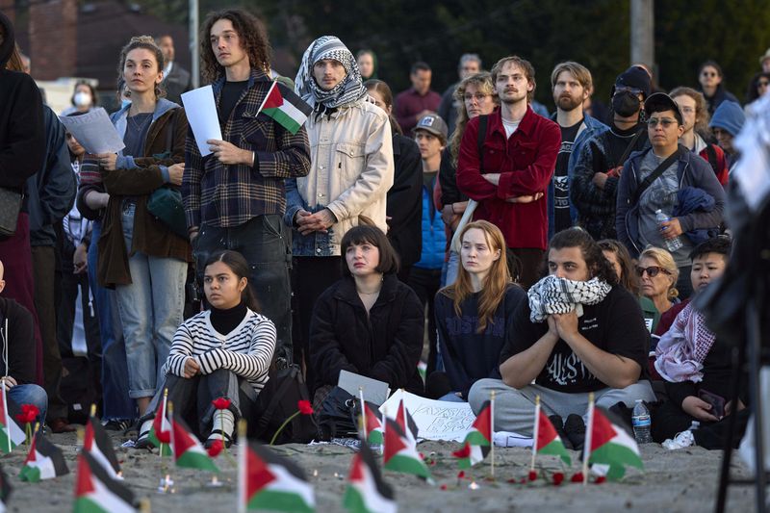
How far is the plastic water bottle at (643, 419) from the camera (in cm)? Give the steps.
Endpoints: (640, 399), (642, 443)
Actual size ~ 23.2 cm
Apparent size = sqrt((642 - 640)**2 + (443 - 399)**2) = 44 px
Focal length ~ 2730 px
Distance = focal length * actual size / apparent size = 2730 * 23.2 / 44 = 1439.5 cm
